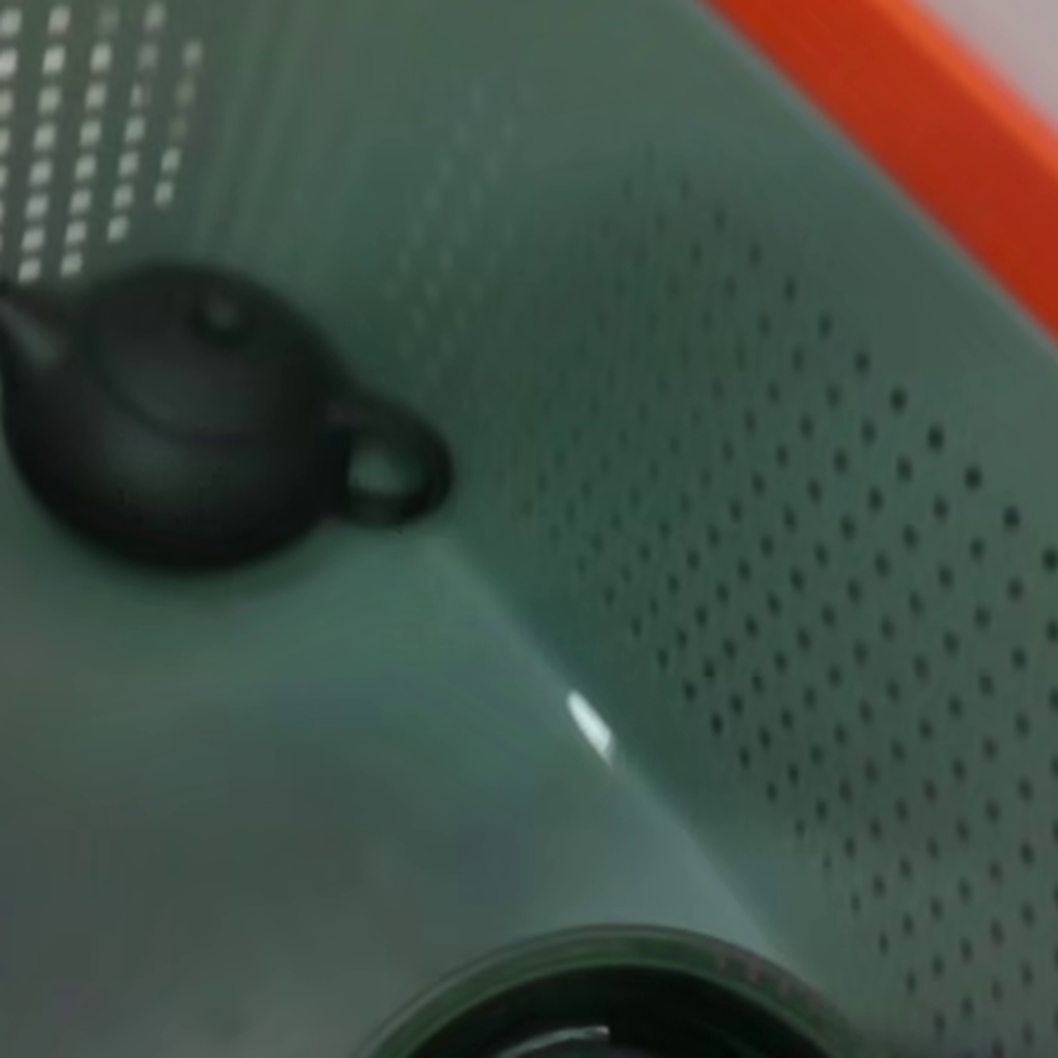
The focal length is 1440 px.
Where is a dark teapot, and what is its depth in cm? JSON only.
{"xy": [182, 420], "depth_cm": 32.5}
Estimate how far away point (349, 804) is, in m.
0.33
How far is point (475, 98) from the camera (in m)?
0.32
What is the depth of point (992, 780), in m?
0.29
